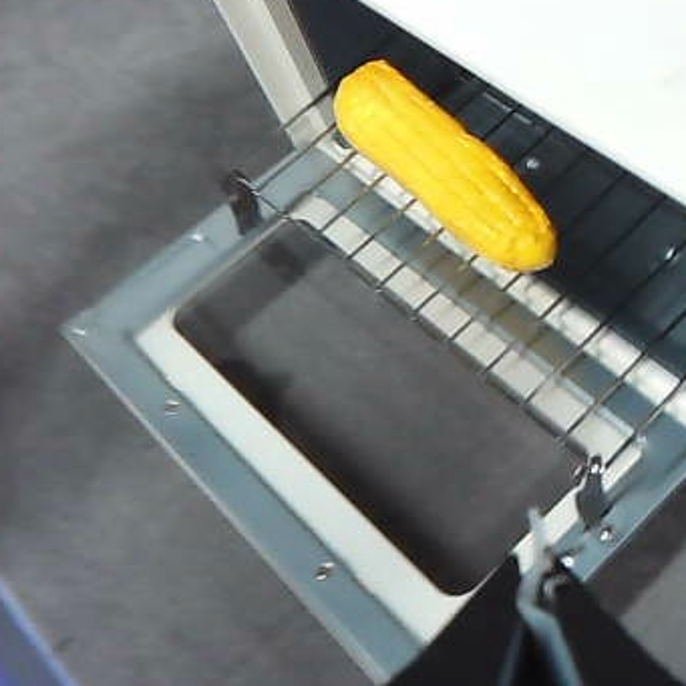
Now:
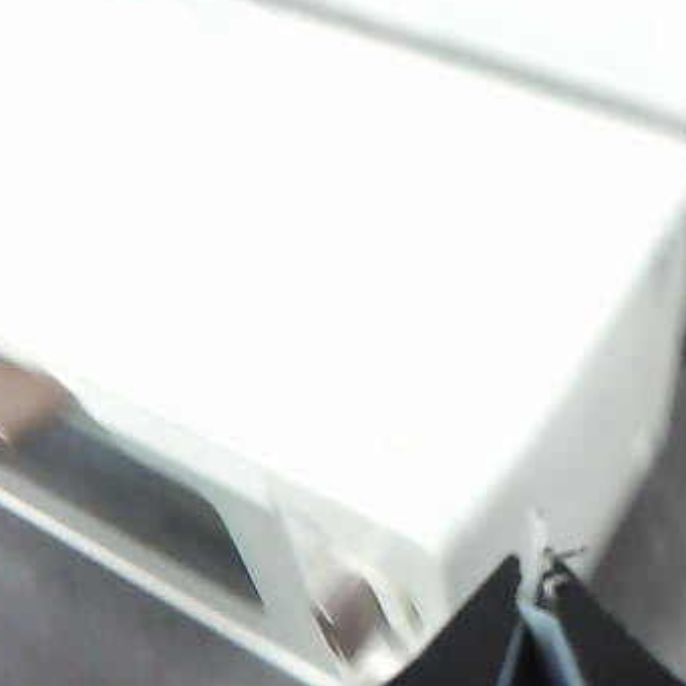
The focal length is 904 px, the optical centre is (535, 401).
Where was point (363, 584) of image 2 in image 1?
out of view
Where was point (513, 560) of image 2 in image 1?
on the gripper
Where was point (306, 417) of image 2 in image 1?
out of view
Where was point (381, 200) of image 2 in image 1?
out of view
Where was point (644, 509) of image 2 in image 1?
out of view
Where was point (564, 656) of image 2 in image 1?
on the gripper
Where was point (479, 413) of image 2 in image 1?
out of view
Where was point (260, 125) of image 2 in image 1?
out of view
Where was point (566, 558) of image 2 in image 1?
out of view
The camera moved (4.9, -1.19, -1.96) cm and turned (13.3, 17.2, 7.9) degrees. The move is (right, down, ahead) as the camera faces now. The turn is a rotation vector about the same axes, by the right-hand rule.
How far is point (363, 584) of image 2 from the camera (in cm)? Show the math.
Match in image 1: out of view, so can't triangulate
Depth ≈ 28.1 cm
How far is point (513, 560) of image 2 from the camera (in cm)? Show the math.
Match in image 1: it moves with the camera, so can't triangulate
Depth ≈ 12.9 cm
